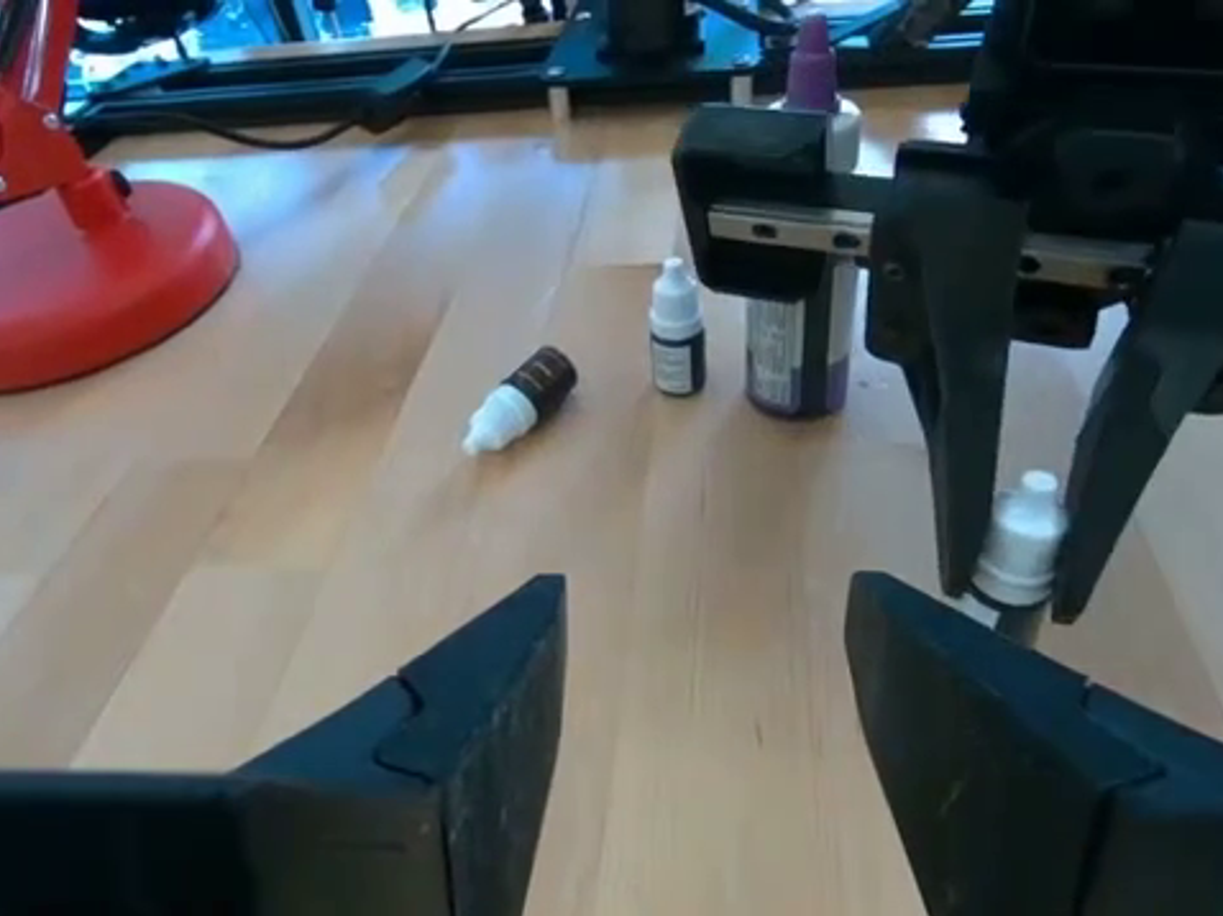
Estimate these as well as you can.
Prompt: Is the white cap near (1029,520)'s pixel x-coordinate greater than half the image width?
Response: Yes.

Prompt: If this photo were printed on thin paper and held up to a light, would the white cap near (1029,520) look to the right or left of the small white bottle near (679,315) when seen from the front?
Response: Right.

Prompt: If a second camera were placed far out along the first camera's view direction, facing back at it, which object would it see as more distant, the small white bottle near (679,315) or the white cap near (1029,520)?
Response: The white cap.

